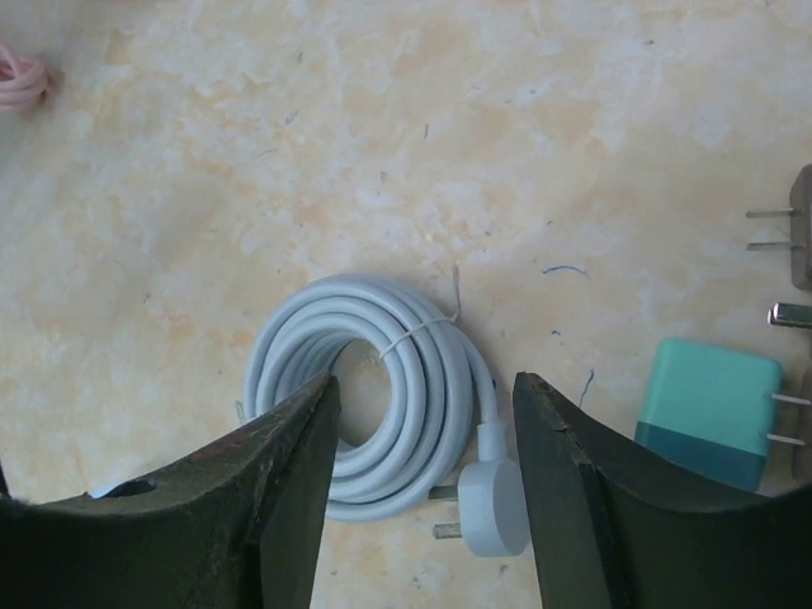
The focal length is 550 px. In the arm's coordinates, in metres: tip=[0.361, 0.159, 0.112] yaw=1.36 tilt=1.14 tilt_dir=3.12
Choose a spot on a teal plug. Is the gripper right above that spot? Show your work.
Teal plug: at (707, 405)
Spot straight below the gripper: (517, 403)
Error right in the image ~ 0.072 m
Error up in the image ~ -0.004 m
Image right, in the arm's axes = (cos(yaw), sin(yaw)) = (cos(1.36), sin(1.36)) = (0.209, 0.978)
Image up, in the arm's axes = (-sin(yaw), cos(yaw)) = (-0.978, 0.209)
Move = error right * image right + error up * image up = 0.072 * (0.209, 0.978) + (-0.004) * (-0.978, 0.209) = (0.019, 0.070) m
Target = tip + move = (0.361, 0.159) + (0.019, 0.070) = (0.380, 0.229) m
Distance to move = sqrt(0.019**2 + 0.070**2) = 0.073 m
Lined up (within 0.02 m)? 0.073 >= 0.02, so no
